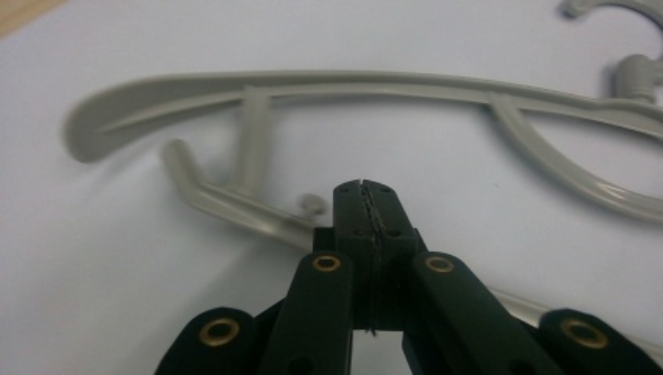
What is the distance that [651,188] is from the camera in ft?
0.469

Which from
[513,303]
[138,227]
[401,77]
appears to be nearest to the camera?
[513,303]

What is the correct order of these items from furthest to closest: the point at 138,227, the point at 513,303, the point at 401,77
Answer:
the point at 401,77 > the point at 138,227 > the point at 513,303

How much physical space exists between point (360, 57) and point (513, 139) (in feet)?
0.268

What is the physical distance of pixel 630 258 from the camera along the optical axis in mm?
132

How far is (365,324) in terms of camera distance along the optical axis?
80 millimetres

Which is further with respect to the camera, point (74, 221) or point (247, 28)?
point (247, 28)

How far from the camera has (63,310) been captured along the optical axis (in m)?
0.124

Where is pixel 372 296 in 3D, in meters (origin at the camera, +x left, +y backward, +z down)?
(-0.010, -0.079, 0.025)

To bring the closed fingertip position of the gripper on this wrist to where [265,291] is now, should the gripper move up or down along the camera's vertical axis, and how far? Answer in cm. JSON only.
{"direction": "down", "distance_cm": 3.1}

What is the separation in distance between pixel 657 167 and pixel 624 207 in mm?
30

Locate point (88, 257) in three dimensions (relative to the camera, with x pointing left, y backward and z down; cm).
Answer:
(9.5, -13.1, 2.7)

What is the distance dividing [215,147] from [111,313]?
2.88 inches

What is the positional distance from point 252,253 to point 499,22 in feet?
0.560

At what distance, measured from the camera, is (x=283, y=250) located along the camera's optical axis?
0.118 m

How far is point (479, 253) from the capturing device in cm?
13.2

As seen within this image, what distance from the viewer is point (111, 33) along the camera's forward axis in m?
0.174

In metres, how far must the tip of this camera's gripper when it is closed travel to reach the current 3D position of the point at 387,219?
0.029

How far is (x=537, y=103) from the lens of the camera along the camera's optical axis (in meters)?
0.157

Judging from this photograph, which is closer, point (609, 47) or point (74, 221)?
point (74, 221)

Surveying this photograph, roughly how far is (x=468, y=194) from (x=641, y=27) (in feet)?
0.462

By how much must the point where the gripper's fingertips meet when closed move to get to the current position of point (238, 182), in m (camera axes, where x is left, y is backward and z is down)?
(0.044, -0.013, -0.010)

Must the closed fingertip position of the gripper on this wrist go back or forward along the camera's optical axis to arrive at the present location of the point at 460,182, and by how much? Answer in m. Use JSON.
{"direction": "forward", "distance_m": 0.030}

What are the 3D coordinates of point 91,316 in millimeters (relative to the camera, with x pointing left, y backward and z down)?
(88, -123, 47)

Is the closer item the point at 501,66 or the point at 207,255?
the point at 207,255

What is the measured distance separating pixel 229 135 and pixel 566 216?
0.145 metres

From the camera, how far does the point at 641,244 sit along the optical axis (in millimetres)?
134
